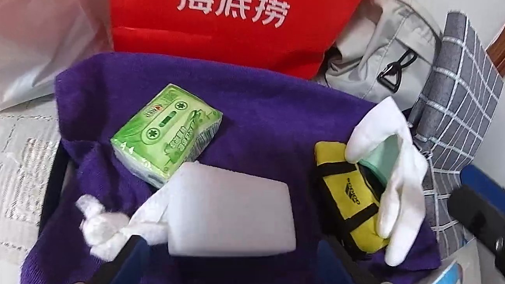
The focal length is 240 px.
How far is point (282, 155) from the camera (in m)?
0.215
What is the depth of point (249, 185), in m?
0.147
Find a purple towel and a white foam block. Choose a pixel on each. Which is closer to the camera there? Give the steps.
Purple towel: pixel (276, 116), depth ≈ 23.2 cm
White foam block: pixel (220, 212), depth ≈ 13.0 cm
Depths: 13.0 < 23.2
Closer to the camera: white foam block
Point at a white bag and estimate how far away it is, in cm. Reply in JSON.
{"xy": [389, 44], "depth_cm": 21.0}
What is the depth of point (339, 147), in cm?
20.4
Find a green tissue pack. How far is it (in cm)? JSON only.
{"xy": [170, 132], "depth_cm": 15.9}
